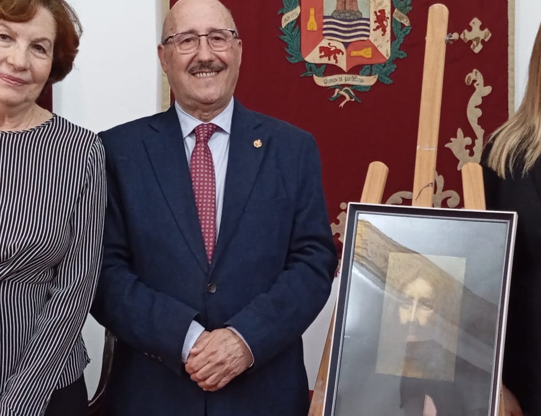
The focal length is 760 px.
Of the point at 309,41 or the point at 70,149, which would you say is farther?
the point at 309,41

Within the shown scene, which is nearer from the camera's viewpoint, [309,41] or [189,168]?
[189,168]

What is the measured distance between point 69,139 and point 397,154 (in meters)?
1.70

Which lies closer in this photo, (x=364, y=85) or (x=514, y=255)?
(x=514, y=255)

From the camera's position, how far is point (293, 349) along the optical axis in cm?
171

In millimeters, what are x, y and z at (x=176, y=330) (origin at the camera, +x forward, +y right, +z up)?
(1529, -189, -245)

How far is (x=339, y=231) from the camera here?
2985 mm

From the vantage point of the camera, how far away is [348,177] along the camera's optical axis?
298 centimetres

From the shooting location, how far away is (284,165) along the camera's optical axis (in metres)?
1.71

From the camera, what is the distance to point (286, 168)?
67.2 inches

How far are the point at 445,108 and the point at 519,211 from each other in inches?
60.1

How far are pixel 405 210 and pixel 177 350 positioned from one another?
0.55 m

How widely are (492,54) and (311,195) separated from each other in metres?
1.65

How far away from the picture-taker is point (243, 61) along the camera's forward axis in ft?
9.44

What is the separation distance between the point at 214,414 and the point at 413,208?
60 centimetres

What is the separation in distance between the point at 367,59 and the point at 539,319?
5.44 ft

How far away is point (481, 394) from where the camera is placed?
1.44 meters

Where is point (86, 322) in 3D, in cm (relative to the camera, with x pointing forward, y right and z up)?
(285, -68, -43)

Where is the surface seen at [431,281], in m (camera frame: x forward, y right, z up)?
(1.53, 0.33, -0.15)

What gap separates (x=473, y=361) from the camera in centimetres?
147

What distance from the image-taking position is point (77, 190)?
153 cm
